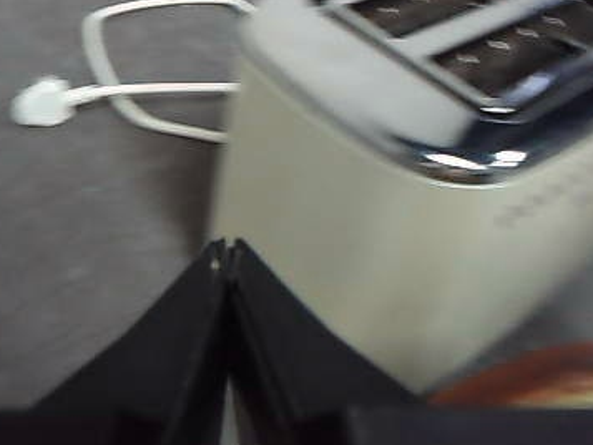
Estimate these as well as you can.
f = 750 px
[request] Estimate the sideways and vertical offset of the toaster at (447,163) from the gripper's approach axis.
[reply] 0.081 metres to the right, 0.045 metres down
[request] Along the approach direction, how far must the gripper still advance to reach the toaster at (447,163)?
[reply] Approx. 0.150 metres
